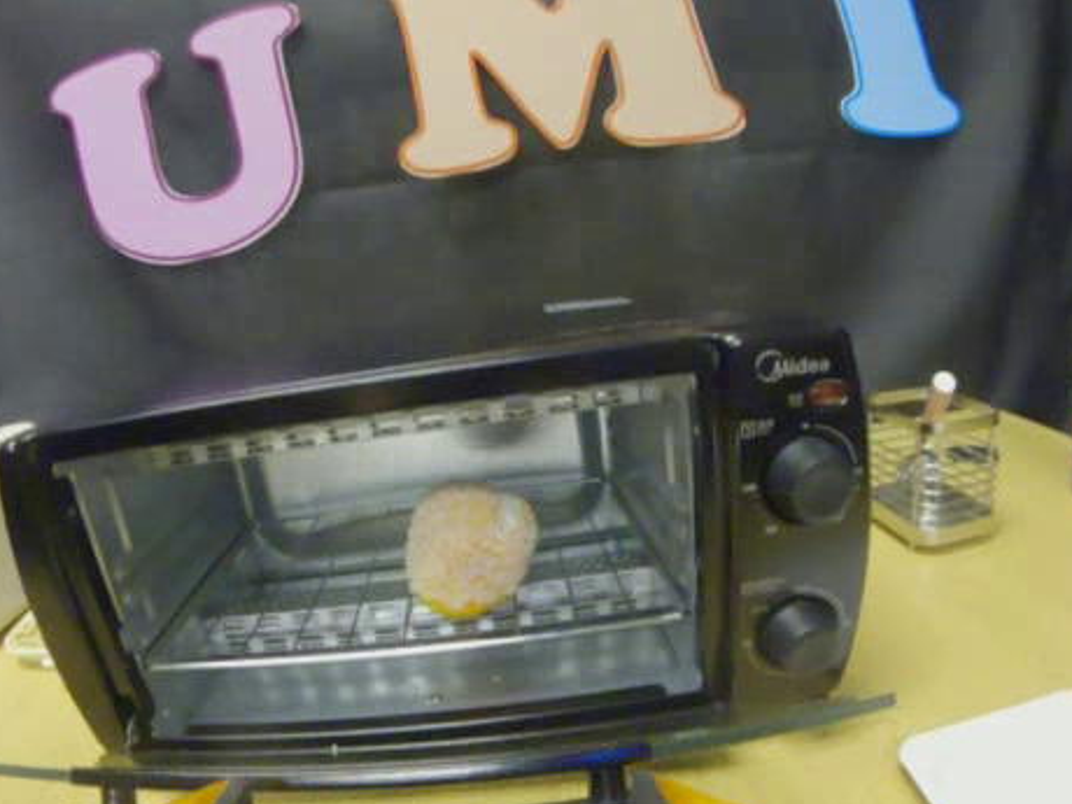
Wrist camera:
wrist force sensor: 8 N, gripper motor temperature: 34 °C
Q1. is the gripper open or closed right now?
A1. it looks open, with the two orange-yellow tips set well apart at the bottom of the view.

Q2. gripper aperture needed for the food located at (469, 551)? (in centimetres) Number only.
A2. 6

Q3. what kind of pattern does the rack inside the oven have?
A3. it has a grid pattern made of crossing metal wires.

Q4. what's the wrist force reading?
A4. 8 N

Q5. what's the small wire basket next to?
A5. it's on the table next to the right side of the toaster oven.

